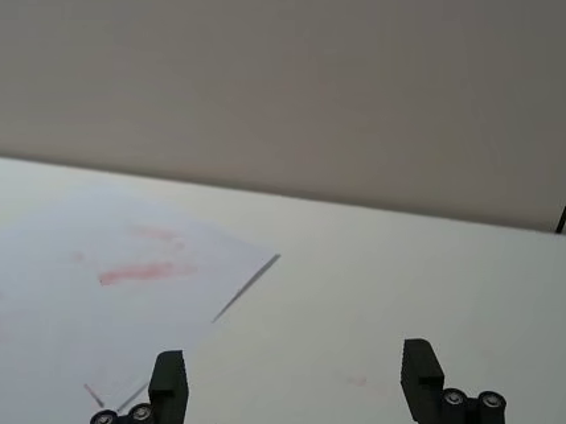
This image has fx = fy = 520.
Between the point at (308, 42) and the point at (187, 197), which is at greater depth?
point at (187, 197)

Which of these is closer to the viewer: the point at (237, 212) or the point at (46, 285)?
point at (46, 285)

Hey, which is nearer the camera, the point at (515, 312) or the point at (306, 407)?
point at (306, 407)

